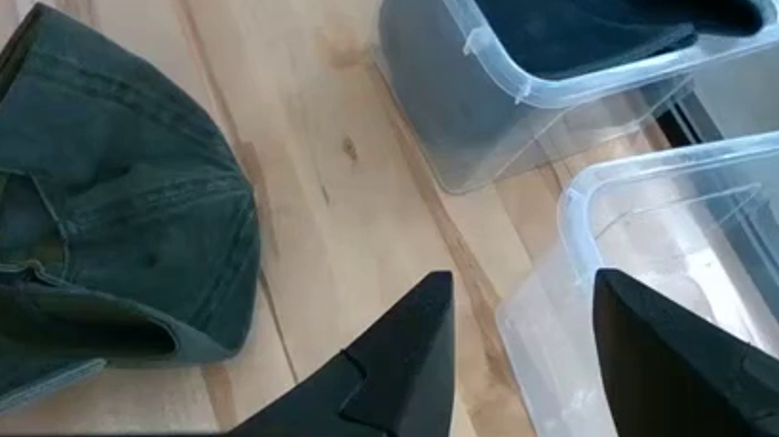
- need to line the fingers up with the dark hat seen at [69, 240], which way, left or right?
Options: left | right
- left
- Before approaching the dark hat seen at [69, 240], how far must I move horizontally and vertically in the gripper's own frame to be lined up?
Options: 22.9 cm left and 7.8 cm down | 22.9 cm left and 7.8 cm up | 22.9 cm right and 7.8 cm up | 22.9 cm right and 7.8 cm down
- 22.9 cm left and 7.8 cm down
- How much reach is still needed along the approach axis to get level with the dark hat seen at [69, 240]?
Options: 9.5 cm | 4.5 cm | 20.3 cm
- 20.3 cm
